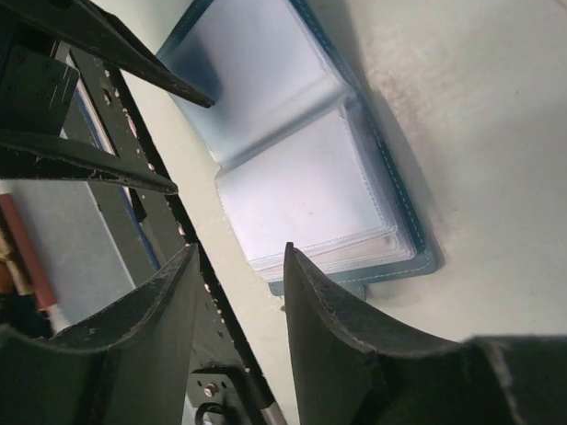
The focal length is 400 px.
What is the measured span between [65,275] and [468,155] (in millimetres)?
541

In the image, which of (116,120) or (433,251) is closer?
(433,251)

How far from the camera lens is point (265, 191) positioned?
197 millimetres

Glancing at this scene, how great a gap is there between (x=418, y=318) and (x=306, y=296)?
104 mm

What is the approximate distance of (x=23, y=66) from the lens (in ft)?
0.56

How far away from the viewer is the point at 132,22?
252 mm

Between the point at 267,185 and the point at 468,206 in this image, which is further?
the point at 267,185

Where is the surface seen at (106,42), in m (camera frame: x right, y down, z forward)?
(-0.075, -0.072, 0.161)

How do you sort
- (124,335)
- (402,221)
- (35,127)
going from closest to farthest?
(124,335), (402,221), (35,127)

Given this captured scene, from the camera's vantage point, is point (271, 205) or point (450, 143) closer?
point (450, 143)

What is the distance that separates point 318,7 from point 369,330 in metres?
0.14

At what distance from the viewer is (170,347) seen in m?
0.09

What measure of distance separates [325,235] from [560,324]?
0.293ft

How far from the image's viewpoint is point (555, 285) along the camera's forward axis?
0.472ft

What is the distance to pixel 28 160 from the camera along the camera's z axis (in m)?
0.16

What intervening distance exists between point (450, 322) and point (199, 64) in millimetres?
172

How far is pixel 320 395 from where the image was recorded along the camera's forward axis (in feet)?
0.27

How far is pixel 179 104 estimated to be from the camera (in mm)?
231

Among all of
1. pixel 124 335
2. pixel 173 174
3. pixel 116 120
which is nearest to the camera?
pixel 124 335

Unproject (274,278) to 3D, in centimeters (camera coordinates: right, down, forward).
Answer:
(-0.6, 3.7, 22.7)

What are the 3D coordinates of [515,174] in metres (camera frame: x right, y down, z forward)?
(0.077, -0.013, 0.140)

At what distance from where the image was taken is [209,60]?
0.20 m

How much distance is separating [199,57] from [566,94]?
15.8 cm
